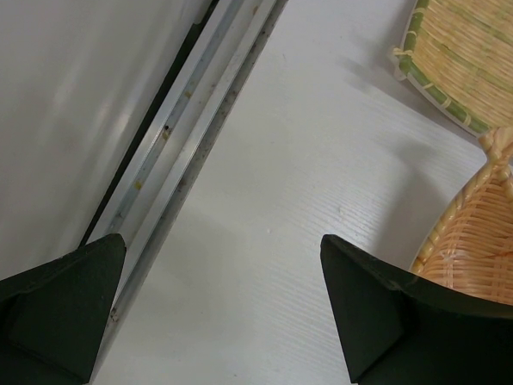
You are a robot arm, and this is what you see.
left or right from the fingertips to the leaf plate at (x=479, y=245) = right
fingertip plane to the leaf plate at (x=479, y=245) (inches) = 1.6
the metal rail at (x=187, y=158) offset left or right of the fingertips (inches) = 1.3 left
the metal rail at (x=187, y=158) depth along approach from fingertips (inches) = 4.3
